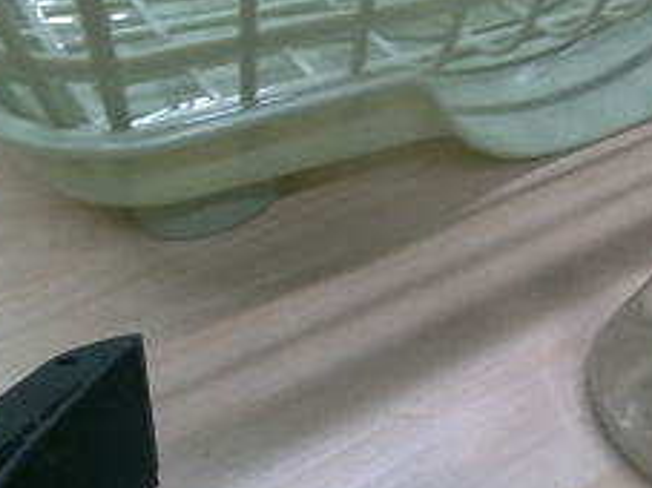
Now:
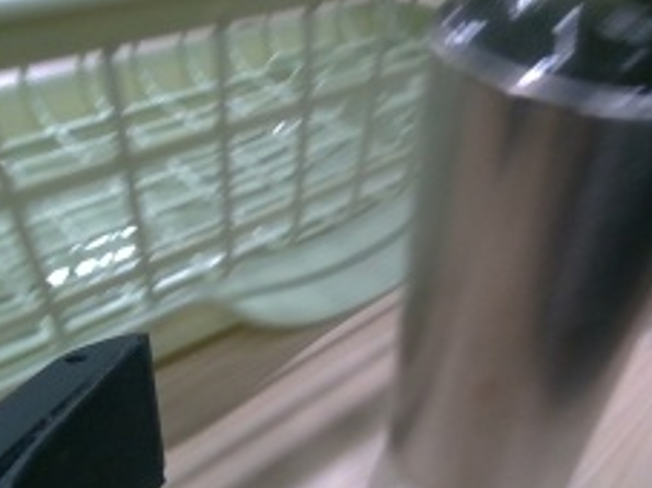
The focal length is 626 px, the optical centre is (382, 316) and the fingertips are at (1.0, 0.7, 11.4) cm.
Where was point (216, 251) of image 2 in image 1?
[446, 21]
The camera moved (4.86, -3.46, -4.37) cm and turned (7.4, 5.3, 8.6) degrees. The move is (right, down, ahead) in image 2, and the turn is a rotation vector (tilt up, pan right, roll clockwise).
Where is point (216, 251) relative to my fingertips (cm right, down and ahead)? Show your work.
Same point in image 1: (446, 21)
Lens distortion: small
Without the rotation = (446, 21) rotated by (-7.4, -5.3, -8.6) degrees = (350, 113)
Shift in y = 113 − 251 = -138 px
Pixels from centre = 113 − 316 = -203 px
Depth = (focal length × move down − pixels from centre × move ahead) / shift = (626 × (-3.46) − (-203) × (-4.37)) / (-138) = (-2165.96 − 887.11) / (-138) = -3053.07 / (-138) = 22.1 cm
Right of the camera = (x − centre x) × depth / focal length = (216 − 382) × 22.1 / 626 = -5.9 cm
Down from the camera = (y − centre y) × depth / focal length = (251 − 316) × 22.1 / 626 = -2.3 cm
From the fingertips = (right, down, depth) − fingertips = (-5.9, -2.3, 22.1) − (1.0, 0.7, 11.4) = (-6.9, -3.0, 10.7) cm
Between the fingers? no
